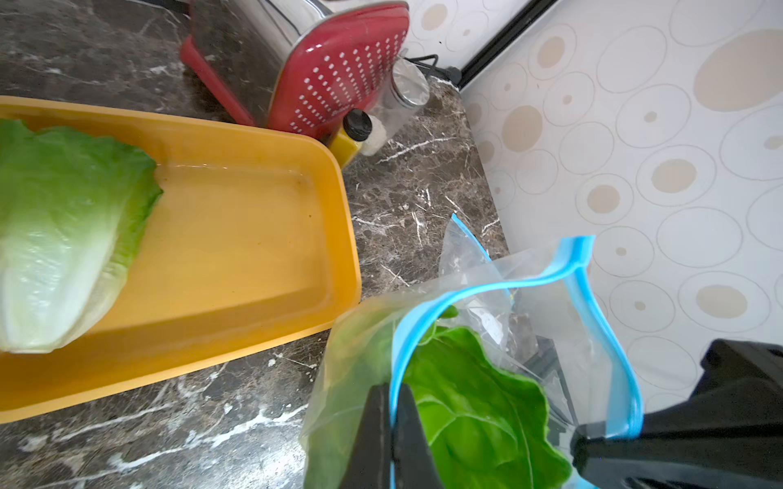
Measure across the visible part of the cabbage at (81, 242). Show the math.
Actual size ≈ 16.4 cm
Edge pixels: (81, 133), (81, 334)
Size in pixels = 334 - 133 = 201 px
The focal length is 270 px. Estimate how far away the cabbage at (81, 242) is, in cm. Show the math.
Depth = focal length · actual size / size in pixels = 270 · 16.4 / 201 = 22.0 cm
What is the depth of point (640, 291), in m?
0.577
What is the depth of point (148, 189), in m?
0.281
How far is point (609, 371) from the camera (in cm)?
11.7
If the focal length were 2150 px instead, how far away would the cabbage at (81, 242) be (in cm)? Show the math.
Depth = focal length · actual size / size in pixels = 2150 · 16.4 / 201 = 175.4 cm
